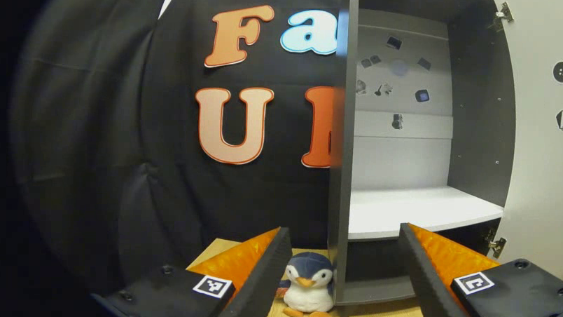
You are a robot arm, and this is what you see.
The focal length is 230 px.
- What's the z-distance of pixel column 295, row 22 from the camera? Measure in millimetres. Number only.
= 709
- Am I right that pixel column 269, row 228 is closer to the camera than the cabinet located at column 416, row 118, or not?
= No.
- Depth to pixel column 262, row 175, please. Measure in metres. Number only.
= 0.786
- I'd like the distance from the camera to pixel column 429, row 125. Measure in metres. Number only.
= 0.521
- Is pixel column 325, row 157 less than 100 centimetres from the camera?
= Yes.
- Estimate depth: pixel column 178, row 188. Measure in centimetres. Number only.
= 88.6
